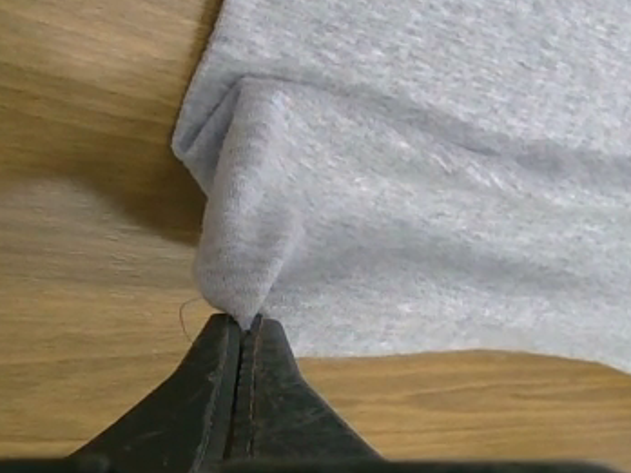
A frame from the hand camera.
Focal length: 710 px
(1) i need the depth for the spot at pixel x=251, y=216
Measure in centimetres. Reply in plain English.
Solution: The image puts the spot at pixel x=251, y=216 at a depth of 18.6 cm.
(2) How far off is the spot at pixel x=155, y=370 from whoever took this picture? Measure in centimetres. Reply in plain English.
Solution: The z-distance from the camera to the spot at pixel x=155, y=370 is 21.5 cm.
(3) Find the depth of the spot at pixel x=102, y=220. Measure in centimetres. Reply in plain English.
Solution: The spot at pixel x=102, y=220 lies at roughly 18.2 cm from the camera.
